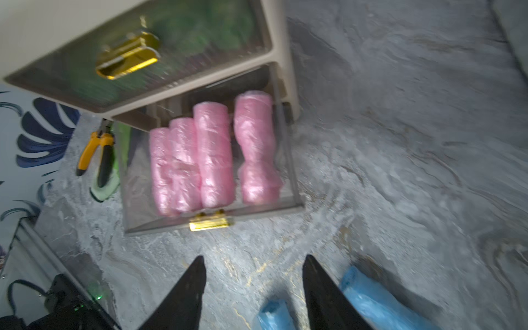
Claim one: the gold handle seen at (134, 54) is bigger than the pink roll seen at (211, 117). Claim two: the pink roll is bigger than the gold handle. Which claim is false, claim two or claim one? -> claim one
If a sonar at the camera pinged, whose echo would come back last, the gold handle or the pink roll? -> the pink roll
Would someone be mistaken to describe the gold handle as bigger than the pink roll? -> yes
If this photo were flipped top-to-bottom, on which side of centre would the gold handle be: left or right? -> left
